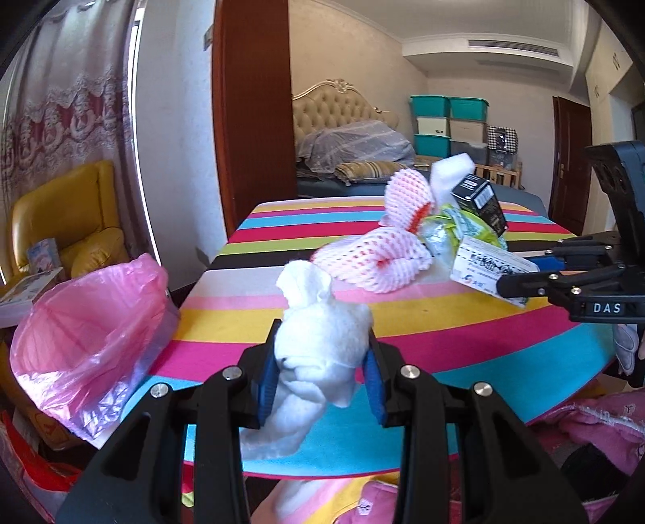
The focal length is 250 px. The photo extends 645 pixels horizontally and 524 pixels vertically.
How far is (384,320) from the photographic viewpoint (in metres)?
0.207

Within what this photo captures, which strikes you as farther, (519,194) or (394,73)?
(394,73)

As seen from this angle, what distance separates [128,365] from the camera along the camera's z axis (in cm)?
13.8

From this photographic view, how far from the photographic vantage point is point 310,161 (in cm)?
173.7

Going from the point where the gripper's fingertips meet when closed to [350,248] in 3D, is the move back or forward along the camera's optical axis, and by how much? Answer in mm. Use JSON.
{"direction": "forward", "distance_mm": 100}

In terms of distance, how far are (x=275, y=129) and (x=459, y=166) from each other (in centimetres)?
64.3

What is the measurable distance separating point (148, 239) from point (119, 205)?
31.2 centimetres

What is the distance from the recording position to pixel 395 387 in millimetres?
73

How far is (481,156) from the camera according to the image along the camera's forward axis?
256.1cm

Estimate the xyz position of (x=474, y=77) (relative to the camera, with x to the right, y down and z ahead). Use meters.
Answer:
(2.431, -2.989, 2.523)

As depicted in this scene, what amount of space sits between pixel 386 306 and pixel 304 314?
146 mm

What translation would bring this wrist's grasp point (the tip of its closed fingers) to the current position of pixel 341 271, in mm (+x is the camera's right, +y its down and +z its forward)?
(20, -29, 111)

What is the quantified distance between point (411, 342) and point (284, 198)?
0.737m

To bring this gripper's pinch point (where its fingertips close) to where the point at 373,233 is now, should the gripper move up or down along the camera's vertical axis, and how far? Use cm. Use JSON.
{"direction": "up", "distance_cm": 6.5}

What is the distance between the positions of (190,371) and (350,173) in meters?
1.490

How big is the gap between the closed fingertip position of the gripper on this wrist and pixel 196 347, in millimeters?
122

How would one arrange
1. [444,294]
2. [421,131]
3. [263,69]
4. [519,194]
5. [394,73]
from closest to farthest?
[444,294]
[263,69]
[519,194]
[394,73]
[421,131]

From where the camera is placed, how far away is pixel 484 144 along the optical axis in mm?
2460

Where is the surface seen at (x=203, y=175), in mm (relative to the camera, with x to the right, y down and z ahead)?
(-469, -358, 868)

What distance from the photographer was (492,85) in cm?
235.2

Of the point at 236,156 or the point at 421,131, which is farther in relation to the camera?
the point at 421,131

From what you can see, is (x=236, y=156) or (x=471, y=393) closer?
(x=471, y=393)

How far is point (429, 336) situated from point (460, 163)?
209mm

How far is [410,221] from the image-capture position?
314 millimetres

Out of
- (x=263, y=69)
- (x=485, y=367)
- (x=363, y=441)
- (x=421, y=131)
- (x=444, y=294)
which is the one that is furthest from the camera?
(x=421, y=131)

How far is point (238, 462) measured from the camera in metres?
0.045

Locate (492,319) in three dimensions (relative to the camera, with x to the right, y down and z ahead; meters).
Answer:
(0.159, 0.051, 0.188)
